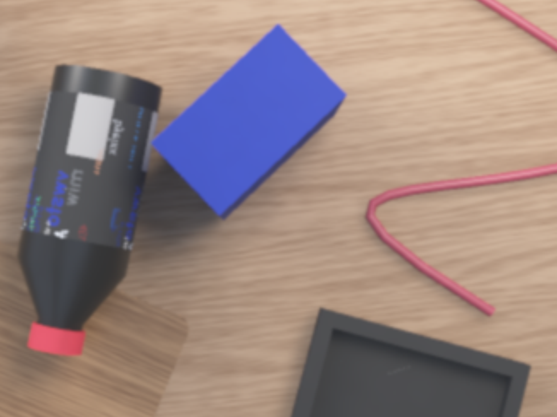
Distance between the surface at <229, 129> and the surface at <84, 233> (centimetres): 9.7 centimeters
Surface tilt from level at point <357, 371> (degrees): 0°
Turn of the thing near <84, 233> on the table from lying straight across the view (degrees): 79°
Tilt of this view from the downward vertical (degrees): 3°
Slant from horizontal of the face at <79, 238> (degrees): 11°
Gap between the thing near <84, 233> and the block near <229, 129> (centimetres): 0.5 centimeters
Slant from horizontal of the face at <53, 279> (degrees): 32°
